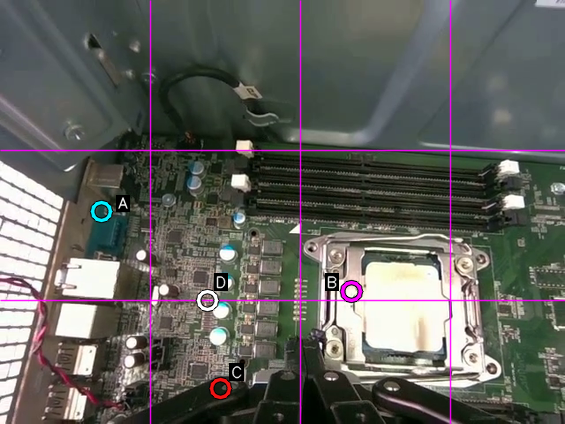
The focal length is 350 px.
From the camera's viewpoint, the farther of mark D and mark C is mark D.
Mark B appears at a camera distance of 18.1 cm.
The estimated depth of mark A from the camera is 18.5 cm.
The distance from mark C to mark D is 8.4 cm.
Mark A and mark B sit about 13.8 cm from each other.
